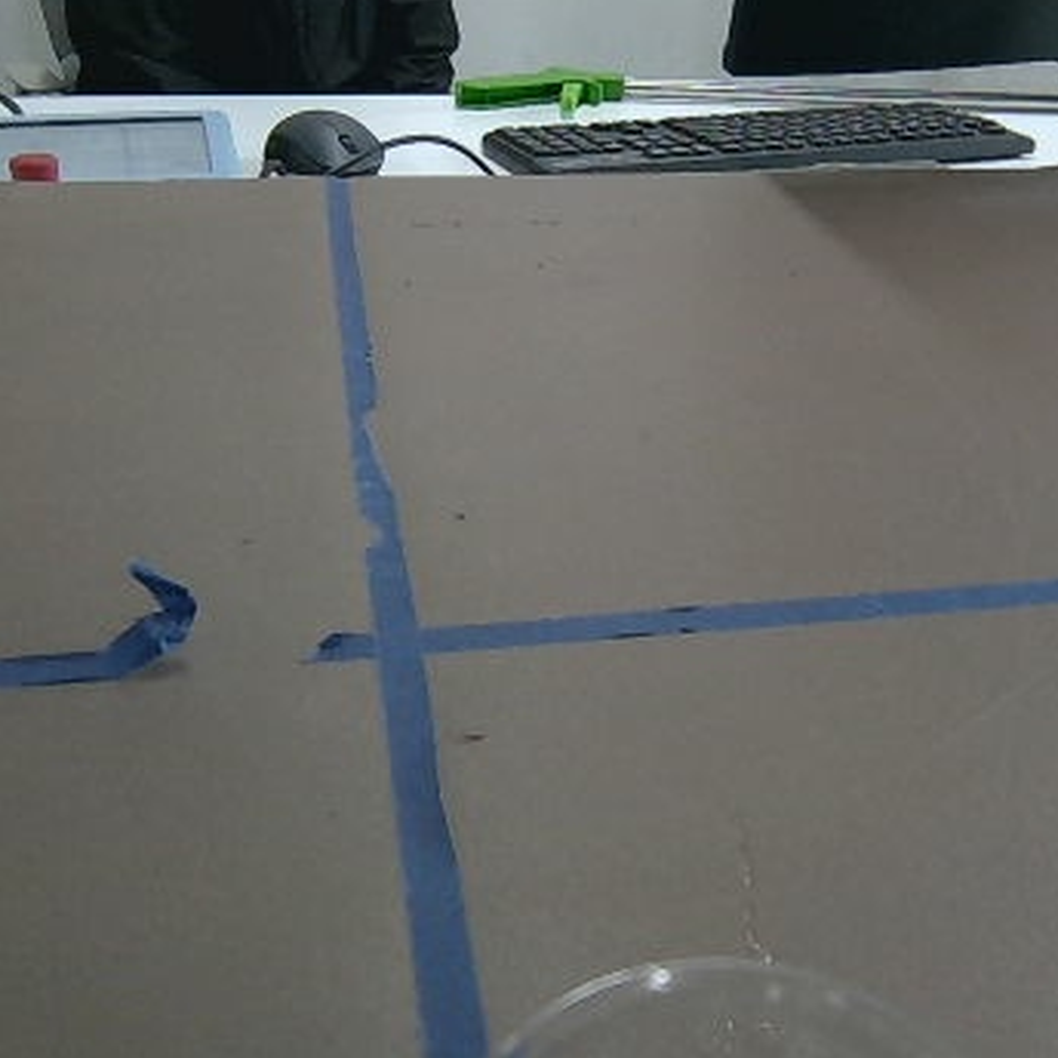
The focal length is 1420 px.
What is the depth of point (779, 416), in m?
0.44
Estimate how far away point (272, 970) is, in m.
0.23
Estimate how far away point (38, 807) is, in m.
0.26
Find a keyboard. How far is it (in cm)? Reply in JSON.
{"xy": [856, 130], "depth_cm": 116.7}
